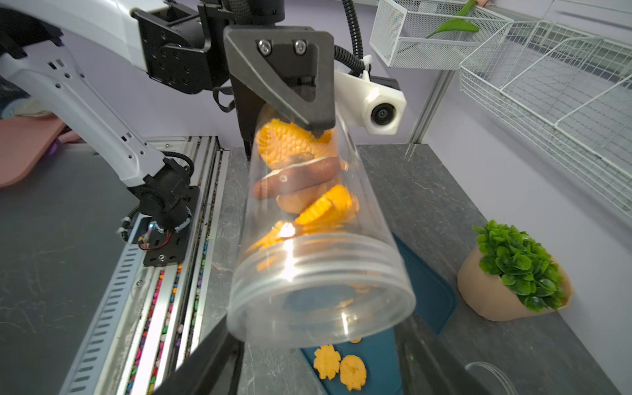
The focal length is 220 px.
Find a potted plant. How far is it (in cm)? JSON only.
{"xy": [514, 283], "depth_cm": 34.2}
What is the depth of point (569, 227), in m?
0.428
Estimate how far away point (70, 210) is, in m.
0.500
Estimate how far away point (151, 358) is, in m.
0.348
